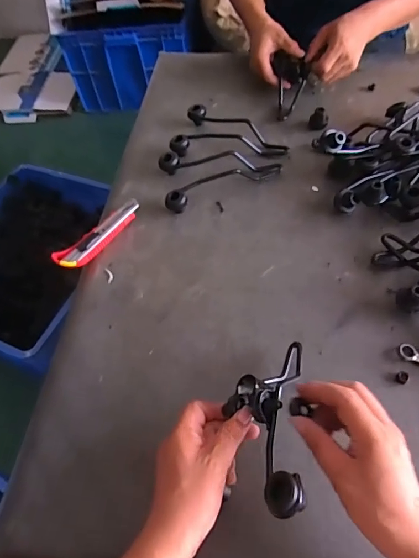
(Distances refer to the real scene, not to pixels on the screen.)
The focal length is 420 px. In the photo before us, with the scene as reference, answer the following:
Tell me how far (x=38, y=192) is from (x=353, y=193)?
108.3 centimetres

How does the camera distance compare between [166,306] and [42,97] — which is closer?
[166,306]

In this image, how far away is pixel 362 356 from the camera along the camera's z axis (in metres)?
0.50

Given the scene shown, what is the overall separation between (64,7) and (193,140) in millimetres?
1465

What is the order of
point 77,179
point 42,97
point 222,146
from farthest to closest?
point 42,97 → point 77,179 → point 222,146

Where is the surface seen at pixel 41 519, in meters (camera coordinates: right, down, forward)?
(-0.182, 0.261, 0.451)

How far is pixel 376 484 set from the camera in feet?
1.06

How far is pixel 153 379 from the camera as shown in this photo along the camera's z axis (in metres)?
0.51

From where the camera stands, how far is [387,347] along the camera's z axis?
50.3cm

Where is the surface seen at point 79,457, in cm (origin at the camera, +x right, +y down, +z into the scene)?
(-15.0, 20.6, 48.0)

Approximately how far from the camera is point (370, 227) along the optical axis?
1.992 feet

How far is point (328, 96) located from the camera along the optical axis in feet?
2.56

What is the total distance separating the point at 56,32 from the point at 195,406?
1.77m

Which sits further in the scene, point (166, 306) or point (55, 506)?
point (166, 306)

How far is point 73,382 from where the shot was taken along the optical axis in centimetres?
51.1

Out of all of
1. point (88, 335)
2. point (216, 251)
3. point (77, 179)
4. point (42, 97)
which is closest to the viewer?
point (88, 335)

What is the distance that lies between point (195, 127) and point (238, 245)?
0.28 meters

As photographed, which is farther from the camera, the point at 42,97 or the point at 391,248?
the point at 42,97

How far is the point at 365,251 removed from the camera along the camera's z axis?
1.907ft

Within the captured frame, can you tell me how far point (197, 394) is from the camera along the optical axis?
1.638 ft

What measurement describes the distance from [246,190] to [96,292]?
0.28 meters

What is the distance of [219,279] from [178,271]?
0.06 metres

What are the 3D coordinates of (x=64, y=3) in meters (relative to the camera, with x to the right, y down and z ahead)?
(-0.601, -1.149, 1.731)
